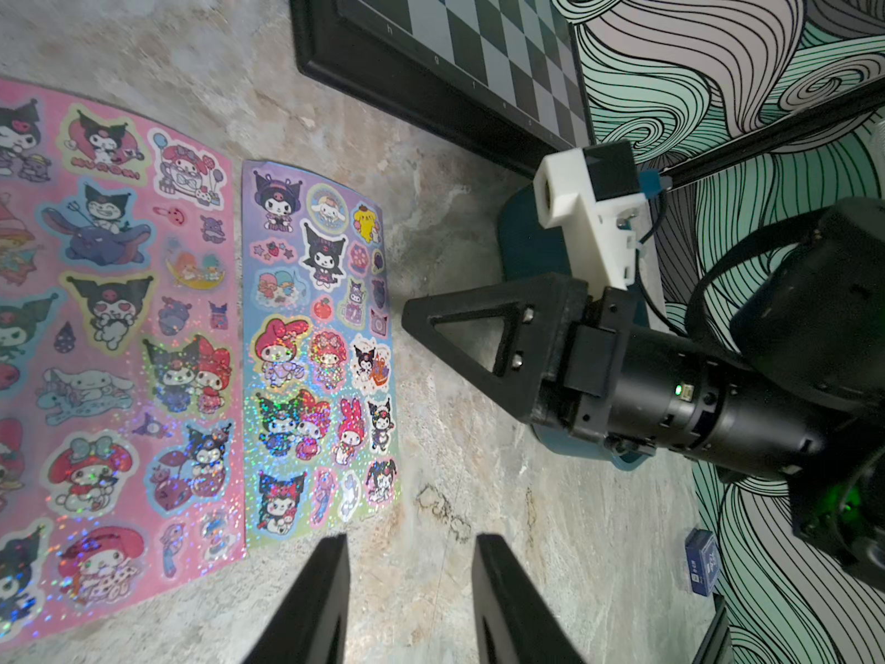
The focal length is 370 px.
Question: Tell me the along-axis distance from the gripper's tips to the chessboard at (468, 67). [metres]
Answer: Roughly 0.257 m ahead of the tips.

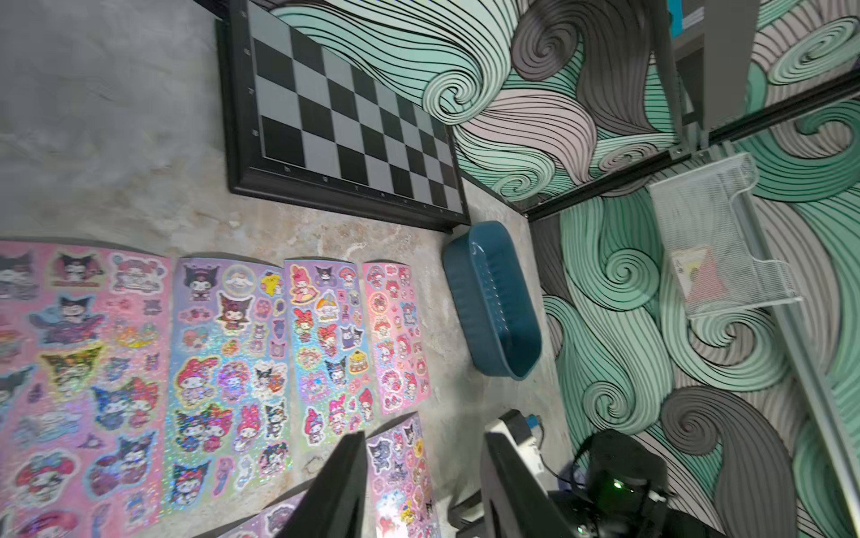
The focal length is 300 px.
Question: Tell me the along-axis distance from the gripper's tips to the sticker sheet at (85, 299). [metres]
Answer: Roughly 0.106 m ahead of the tips.

